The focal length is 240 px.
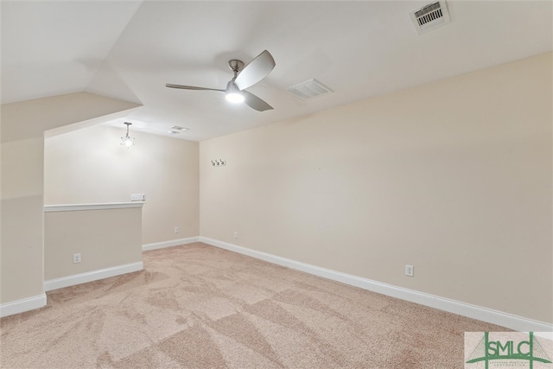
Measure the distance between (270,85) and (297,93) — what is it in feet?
1.24

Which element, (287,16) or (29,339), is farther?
(29,339)

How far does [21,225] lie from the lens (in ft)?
8.01

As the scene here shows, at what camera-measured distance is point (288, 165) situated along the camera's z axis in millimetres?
3977

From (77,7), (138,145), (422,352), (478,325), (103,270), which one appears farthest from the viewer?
(138,145)

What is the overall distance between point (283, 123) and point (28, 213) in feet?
11.2

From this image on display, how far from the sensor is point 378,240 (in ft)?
9.73

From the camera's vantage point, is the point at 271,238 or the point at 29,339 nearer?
the point at 29,339

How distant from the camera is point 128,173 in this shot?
4719mm

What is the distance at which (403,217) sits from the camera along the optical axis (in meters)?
2.79

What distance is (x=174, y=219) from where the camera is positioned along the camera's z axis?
537 cm

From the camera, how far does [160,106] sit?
3.42 metres

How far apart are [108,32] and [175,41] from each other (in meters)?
0.47

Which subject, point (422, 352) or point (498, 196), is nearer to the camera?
point (422, 352)

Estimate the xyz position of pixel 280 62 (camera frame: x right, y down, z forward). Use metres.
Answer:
(0.04, -1.16, 2.24)

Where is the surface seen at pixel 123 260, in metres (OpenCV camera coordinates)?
(-2.28, 1.14, 3.54)

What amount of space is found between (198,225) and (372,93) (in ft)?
15.5

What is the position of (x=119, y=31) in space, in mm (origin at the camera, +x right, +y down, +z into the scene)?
(-1185, -1156, 1785)

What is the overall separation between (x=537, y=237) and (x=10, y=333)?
184 inches

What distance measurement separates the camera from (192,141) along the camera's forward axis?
574 cm

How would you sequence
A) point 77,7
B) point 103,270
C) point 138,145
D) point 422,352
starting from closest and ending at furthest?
point 77,7 < point 422,352 < point 103,270 < point 138,145

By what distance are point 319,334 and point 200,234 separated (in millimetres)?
4339

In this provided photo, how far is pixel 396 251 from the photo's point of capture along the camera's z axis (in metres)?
2.83
